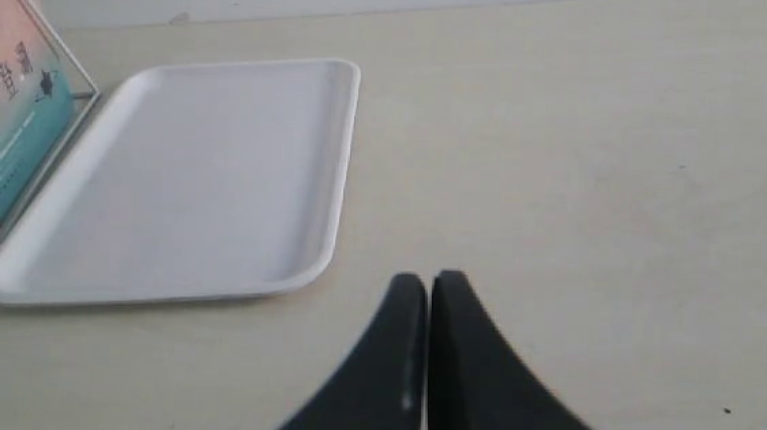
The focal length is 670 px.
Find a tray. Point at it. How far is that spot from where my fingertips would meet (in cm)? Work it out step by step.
Where the fingertips would meet: at (430, 320), depth ≈ 12.0 cm
Tray: at (205, 177), depth ≈ 44.9 cm
Ahead = object depth - fingertip depth = 44.9 - 12.0 = 32.9 cm
Right of the fingertips ≈ -15.2 cm
Down from the fingertips ≈ -0.8 cm
Total distance = √(ahead² + right² + down²) = √(32.9² + (-15.2)² + (-0.8)²) = 36.3 cm
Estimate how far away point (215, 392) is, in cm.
31.5
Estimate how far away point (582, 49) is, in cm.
58.2
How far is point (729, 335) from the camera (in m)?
0.33
